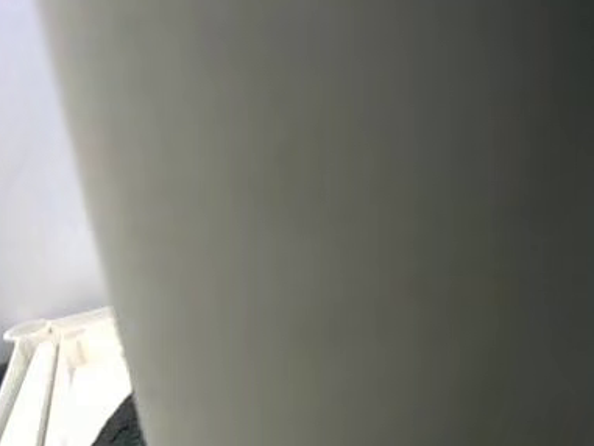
Input: Depth estimate for the spot at (563, 27), please. Round it. Say it as you would aloud.
Output: five centimetres
Input: Depth estimate for the spot at (396, 175), please. Round it. Say it as you would aloud.
Output: five centimetres
Input: Depth estimate for the spot at (167, 315), please. Round it. Say it as you would aloud.
Output: six centimetres
Input: Depth estimate for the spot at (582, 170), please. Round it. Say it as you would aloud.
Output: five centimetres
Input: Depth estimate for the spot at (498, 292), please. Round it. Say it as you would aloud.
Output: five centimetres
Input: Depth estimate for the spot at (198, 116), please. Round it. Say it as you would aloud.
Output: five centimetres
